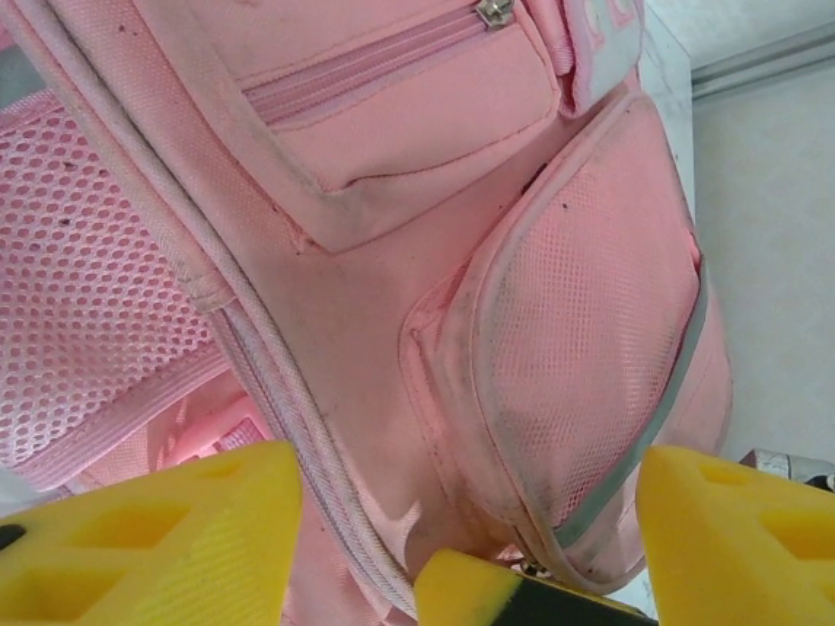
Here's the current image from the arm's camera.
* **tool-frame move to the zipper slider @ (497,8):** Right by 0.007m; up by 0.064m; forward by 0.128m
